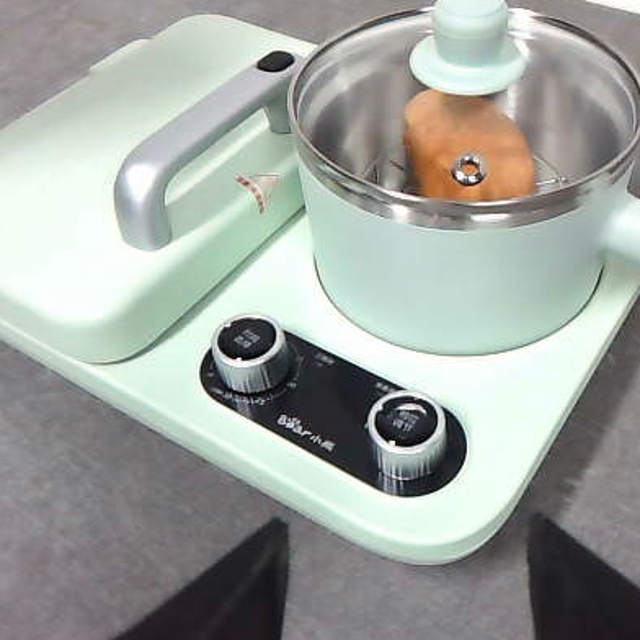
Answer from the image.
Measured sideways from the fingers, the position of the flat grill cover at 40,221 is 18.1 centimetres left.
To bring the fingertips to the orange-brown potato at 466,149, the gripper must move 2.7 centimetres right, 4.4 centimetres up and 22.9 centimetres forward.
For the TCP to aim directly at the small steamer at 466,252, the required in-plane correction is 2.5 centimetres right and 0.7 centimetres up.
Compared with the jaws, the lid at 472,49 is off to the right.
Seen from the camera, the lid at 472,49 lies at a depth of 29.9 centimetres.
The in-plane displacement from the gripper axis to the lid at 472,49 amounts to 2.8 centimetres right and 8.3 centimetres up.
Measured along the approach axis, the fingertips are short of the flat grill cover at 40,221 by 26.6 centimetres.
